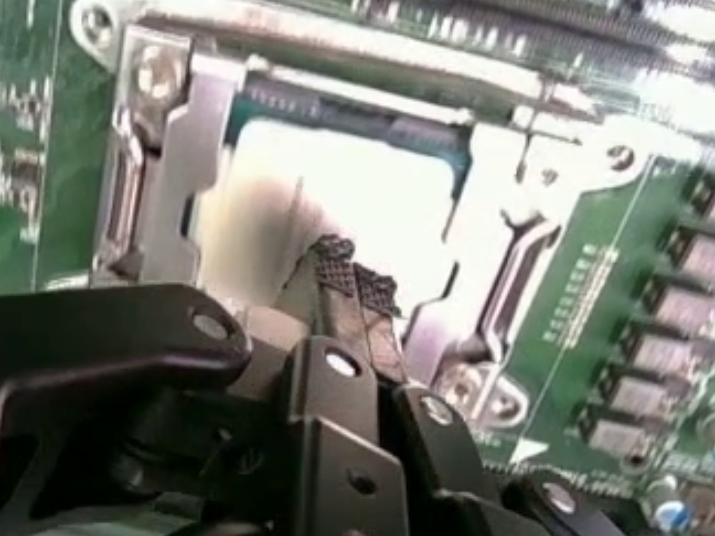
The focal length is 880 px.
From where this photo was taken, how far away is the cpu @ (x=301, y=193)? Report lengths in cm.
Approximately 15.7cm.

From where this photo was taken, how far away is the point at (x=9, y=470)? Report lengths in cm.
Approximately 8.8cm.

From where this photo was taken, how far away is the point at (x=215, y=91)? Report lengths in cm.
Approximately 15.1cm.

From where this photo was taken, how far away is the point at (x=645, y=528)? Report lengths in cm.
Approximately 18.9cm.

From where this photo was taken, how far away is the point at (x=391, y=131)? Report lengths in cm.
Approximately 15.5cm.

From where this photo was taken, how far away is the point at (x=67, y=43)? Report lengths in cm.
Approximately 15.3cm.

